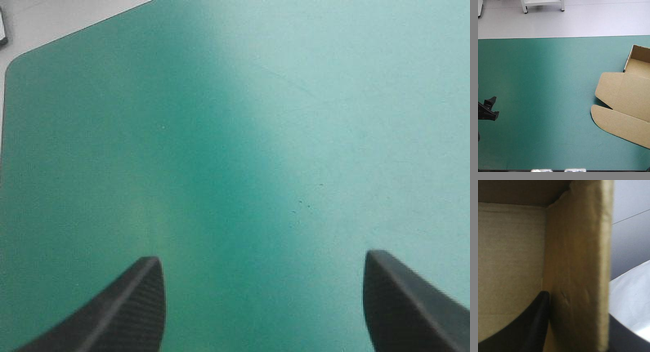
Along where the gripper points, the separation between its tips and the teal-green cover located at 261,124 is 37.6 centimetres.
